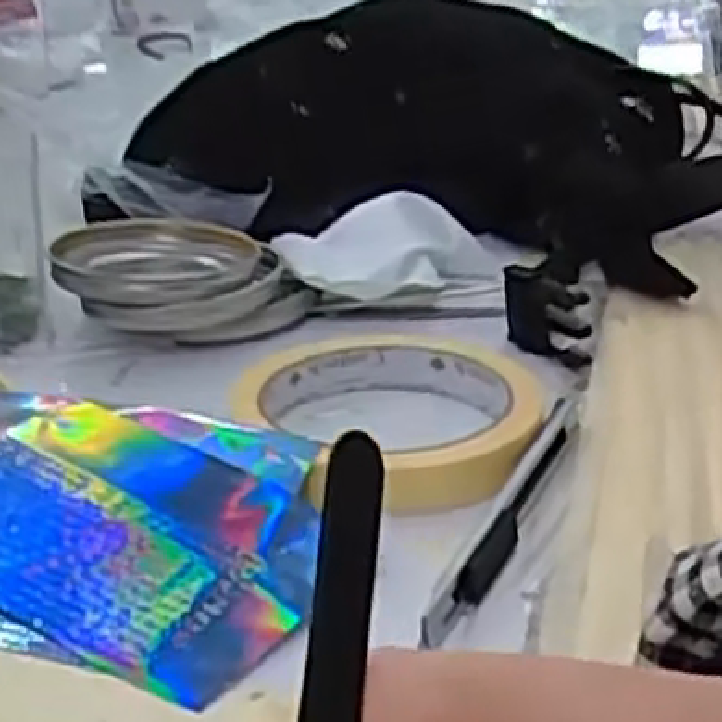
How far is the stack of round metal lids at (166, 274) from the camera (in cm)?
51.8
